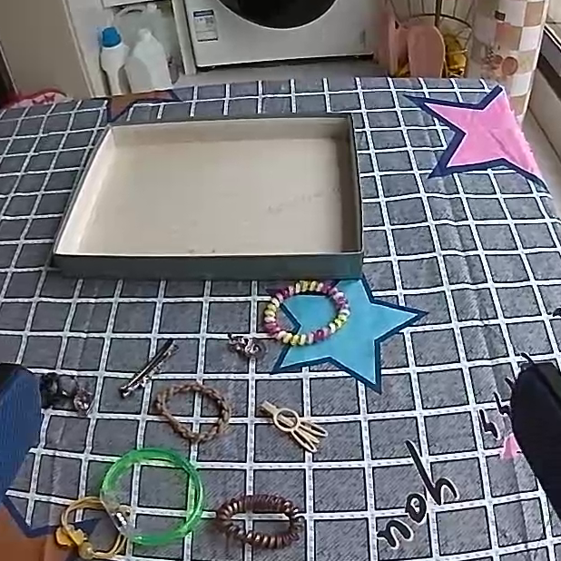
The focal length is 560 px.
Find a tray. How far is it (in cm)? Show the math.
Position in the image: (250, 194)
Endpoints: (71, 198), (360, 195)
Span in pixels = sqrt((360 - 71)^2 + (198 - 195)^2) = 289 px
True span ≈ 30.5 cm
Depth = focal length * true span / span in pixels = 560 * 30.5 / 289 = 59.1 cm
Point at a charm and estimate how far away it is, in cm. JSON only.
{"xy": [305, 432], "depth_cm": 39.9}
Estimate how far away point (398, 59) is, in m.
1.603
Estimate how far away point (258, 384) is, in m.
0.433
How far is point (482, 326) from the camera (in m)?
0.447
